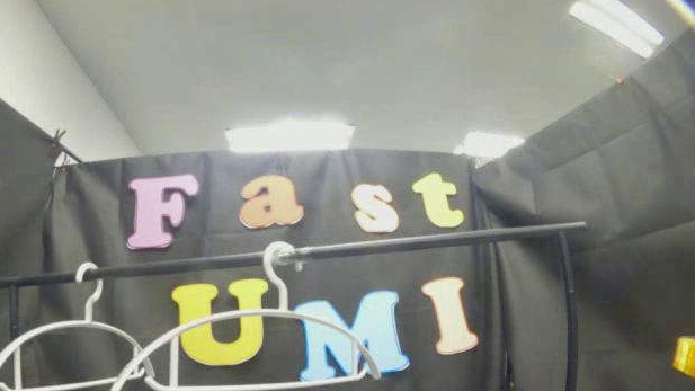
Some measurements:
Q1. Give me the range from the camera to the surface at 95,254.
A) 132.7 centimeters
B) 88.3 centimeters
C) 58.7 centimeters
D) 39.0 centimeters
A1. B

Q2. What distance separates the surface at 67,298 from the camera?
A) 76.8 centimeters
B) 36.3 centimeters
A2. A

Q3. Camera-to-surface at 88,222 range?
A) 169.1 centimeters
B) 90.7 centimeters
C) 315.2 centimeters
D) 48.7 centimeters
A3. B

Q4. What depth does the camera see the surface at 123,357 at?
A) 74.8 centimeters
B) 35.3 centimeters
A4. A

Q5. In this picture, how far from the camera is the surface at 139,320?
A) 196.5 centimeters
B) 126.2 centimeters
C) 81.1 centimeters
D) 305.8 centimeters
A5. C

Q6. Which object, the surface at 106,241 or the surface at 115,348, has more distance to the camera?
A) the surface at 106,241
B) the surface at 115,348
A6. A

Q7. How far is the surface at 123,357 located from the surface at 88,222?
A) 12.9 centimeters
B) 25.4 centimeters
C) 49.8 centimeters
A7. C

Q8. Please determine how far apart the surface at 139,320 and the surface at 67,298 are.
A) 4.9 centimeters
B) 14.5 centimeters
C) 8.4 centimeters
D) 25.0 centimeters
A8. D

